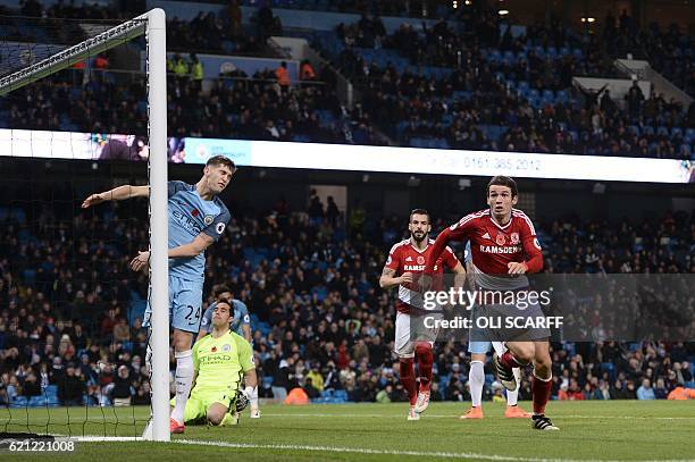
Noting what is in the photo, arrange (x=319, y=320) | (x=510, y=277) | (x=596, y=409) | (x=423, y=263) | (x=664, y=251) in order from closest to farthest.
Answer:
(x=510, y=277) < (x=423, y=263) < (x=596, y=409) < (x=319, y=320) < (x=664, y=251)

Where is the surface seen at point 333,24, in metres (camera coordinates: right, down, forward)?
(-0.51, -7.48, 44.91)

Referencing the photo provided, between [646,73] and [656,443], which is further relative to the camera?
[646,73]

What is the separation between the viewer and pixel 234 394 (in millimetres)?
14484

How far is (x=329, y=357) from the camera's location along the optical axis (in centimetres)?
3122

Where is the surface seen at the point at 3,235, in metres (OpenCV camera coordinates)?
(-8.52, 0.11, 30.78)

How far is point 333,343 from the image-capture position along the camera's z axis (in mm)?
31828

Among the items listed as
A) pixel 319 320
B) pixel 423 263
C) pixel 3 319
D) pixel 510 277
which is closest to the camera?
pixel 510 277

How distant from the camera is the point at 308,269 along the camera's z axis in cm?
3603

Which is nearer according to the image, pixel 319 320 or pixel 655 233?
pixel 319 320

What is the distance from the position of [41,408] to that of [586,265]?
22314 mm

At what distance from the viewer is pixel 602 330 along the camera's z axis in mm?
35969

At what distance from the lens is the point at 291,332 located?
31922mm

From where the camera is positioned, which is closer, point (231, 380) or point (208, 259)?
point (231, 380)

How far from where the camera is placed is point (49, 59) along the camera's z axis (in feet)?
39.7

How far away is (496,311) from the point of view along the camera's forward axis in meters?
13.3

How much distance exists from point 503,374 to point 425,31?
31.2 metres

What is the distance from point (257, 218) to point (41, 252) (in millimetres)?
10448

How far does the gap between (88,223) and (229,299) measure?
46.2 feet

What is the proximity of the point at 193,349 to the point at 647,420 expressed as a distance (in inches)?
221

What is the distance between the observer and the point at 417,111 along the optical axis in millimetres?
39406

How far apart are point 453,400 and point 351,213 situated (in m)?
11.7

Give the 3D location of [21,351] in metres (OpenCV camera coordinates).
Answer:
(-5.32, 1.96, 20.20)
